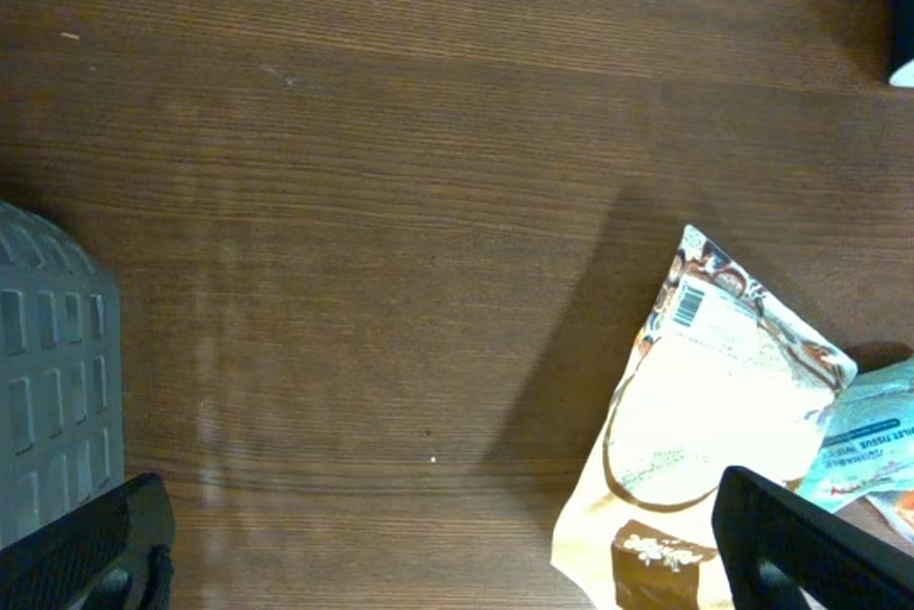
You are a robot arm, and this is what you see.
- camera depth of the grey crate at [11, 297]: 8.4 inches
- left or right the grey crate at [11, 297]: left
